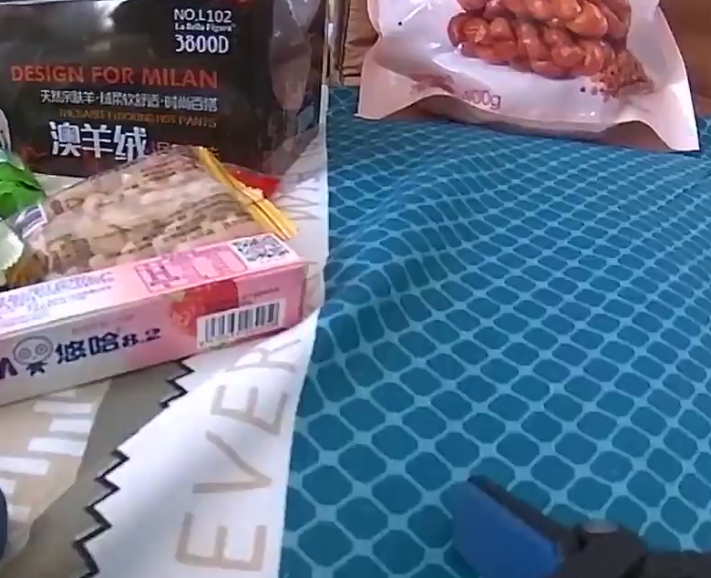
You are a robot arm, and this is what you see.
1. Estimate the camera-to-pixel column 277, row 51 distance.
0.275 meters from the camera.
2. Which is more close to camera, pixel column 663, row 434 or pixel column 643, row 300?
Going with pixel column 663, row 434.
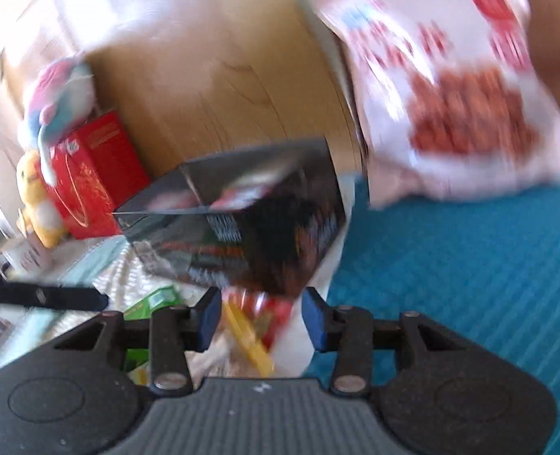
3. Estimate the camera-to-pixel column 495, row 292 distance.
0.144 meters from the camera.
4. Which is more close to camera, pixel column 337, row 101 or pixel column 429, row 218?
Going with pixel column 429, row 218.
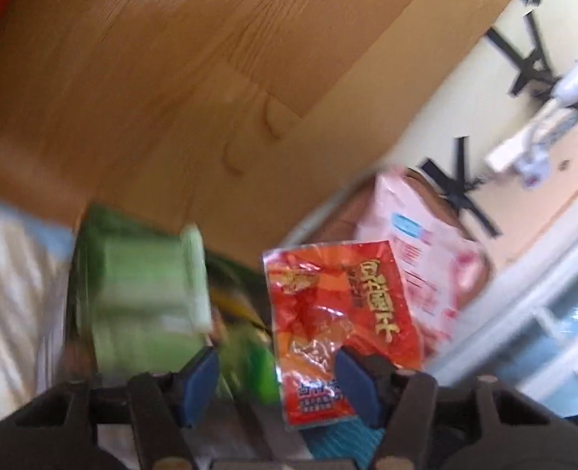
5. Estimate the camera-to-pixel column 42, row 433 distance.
0.058 meters from the camera.
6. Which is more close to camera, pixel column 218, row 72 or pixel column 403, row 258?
Going with pixel column 218, row 72.
